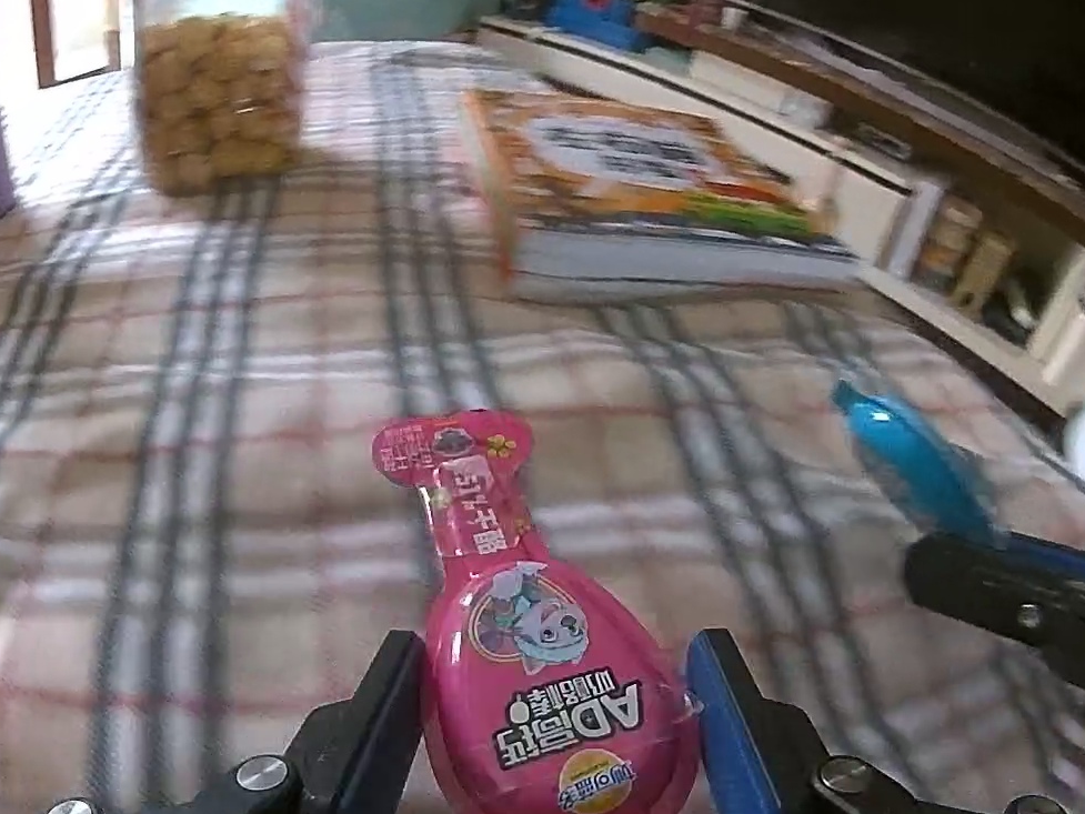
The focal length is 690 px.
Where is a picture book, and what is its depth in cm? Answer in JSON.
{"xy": [653, 199], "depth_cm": 27.6}
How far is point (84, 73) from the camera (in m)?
1.610
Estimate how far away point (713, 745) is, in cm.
9.7
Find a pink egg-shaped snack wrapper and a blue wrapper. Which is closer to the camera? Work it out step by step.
Pink egg-shaped snack wrapper: pixel (542, 665), depth ≈ 10.6 cm
Blue wrapper: pixel (914, 465), depth ≈ 14.8 cm
Depths: 10.6 < 14.8
Closer: pink egg-shaped snack wrapper
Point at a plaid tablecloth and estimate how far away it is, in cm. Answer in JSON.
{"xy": [142, 465], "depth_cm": 16.5}
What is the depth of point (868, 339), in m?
0.260
